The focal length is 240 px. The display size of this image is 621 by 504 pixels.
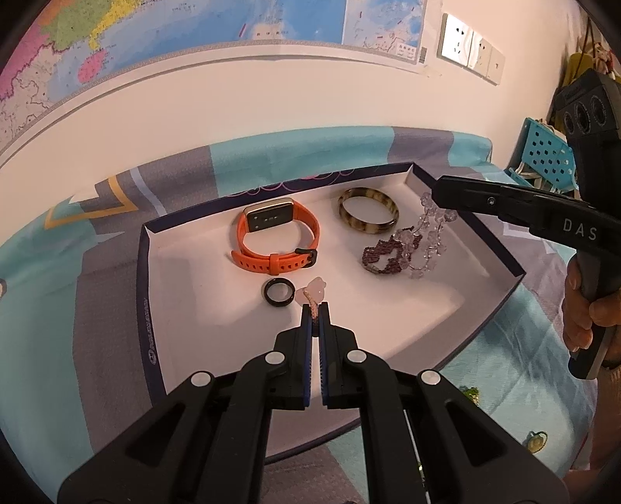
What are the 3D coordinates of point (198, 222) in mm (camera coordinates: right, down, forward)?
(-98, -23, 187)

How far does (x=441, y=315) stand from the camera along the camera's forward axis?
16.4cm

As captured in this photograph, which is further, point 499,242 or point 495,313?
point 499,242

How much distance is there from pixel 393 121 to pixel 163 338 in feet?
1.272

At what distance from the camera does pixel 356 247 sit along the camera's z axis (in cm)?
20.1

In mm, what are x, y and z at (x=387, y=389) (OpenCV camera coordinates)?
(23, 43, 61)

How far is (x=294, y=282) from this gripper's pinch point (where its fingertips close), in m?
0.046

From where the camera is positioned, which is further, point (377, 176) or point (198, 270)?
point (377, 176)

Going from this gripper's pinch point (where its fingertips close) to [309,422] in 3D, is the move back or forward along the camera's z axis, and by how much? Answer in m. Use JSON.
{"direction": "back", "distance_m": 0.019}

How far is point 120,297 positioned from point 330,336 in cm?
17.4

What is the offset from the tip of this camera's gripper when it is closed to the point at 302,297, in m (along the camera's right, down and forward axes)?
(-0.005, -0.006, 0.010)

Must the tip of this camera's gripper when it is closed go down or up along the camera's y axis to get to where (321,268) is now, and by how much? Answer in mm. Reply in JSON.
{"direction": "up", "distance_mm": 20}

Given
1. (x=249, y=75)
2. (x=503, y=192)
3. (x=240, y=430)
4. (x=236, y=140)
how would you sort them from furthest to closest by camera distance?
(x=236, y=140) → (x=249, y=75) → (x=503, y=192) → (x=240, y=430)

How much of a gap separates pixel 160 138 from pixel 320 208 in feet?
0.623

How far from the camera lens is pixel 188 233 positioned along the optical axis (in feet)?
0.614

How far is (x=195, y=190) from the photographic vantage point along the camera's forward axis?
0.780 feet

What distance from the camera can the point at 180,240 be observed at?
0.607 ft

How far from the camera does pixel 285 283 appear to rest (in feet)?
0.554

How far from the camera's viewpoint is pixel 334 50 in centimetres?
20.6

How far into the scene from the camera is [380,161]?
334mm

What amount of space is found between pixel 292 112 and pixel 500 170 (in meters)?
0.456

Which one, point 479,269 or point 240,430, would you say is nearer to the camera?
point 240,430

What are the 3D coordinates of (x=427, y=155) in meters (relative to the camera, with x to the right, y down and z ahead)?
(0.206, -0.168, 0.367)

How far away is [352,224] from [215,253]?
122 millimetres

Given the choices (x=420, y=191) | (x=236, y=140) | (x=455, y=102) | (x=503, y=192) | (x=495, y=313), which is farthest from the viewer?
(x=455, y=102)

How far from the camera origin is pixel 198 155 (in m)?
0.218

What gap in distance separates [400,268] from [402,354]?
72 millimetres
